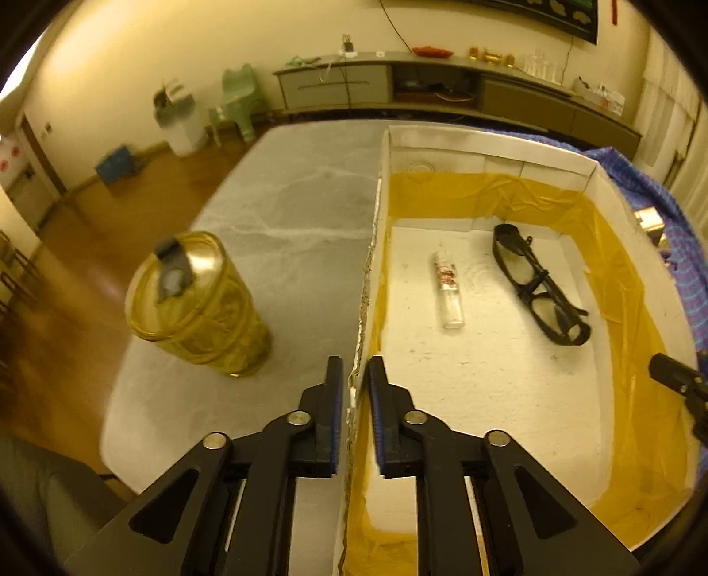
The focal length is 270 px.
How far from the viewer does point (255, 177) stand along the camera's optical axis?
0.399m

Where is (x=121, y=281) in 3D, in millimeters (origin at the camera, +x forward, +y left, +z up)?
(1069, 1206, 65)

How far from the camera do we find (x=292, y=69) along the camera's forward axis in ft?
3.524

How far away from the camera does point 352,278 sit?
265 millimetres

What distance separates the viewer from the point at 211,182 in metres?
1.348

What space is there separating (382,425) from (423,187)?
8.91 inches

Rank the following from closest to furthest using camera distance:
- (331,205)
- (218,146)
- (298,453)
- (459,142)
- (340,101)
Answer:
(298,453) → (459,142) → (331,205) → (340,101) → (218,146)

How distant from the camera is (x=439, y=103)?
1.144 metres

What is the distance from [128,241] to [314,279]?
5.398 feet

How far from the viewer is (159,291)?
0.488 ft

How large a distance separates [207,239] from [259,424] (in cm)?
15.0

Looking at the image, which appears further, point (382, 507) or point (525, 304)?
point (525, 304)

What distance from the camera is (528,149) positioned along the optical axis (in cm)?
17.8

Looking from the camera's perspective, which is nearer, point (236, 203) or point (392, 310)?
point (392, 310)

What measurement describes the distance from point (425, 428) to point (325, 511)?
158mm

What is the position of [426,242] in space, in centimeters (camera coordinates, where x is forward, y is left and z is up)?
(27.4, -8.0, 5.3)

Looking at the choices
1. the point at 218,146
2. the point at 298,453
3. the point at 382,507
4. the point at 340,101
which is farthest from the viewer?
the point at 218,146

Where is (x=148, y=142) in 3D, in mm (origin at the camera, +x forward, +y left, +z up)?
(1847, 1999, 1494)

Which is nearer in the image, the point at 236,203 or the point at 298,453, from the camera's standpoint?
the point at 298,453

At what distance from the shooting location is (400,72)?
4.020ft

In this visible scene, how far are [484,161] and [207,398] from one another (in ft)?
1.083

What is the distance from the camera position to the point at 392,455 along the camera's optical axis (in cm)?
6.4

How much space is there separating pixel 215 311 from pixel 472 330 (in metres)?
0.199
